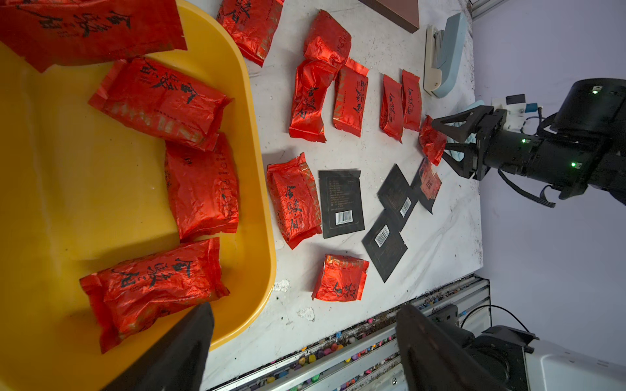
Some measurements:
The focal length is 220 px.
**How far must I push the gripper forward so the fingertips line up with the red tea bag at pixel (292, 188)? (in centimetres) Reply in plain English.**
About 16.4 centimeters along the axis.

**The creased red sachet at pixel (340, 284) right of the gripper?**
Yes

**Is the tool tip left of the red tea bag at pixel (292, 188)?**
No

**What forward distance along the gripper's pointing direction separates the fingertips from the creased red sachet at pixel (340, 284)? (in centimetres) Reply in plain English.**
About 14.3 centimeters, forward only.

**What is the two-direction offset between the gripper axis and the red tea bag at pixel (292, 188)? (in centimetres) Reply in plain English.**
The alignment correction needed for the red tea bag at pixel (292, 188) in the end effector's frame is 1.7 centimeters to the left and 2.1 centimeters down.

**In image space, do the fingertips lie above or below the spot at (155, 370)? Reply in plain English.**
In the picture, the fingertips are above the spot at (155, 370).

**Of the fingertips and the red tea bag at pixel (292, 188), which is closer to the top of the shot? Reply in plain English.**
The red tea bag at pixel (292, 188) is closer to the top edge than the fingertips.

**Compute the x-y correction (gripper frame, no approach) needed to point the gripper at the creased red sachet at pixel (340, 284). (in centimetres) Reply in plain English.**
It's 4.3 centimeters to the right and 14.1 centimeters down.

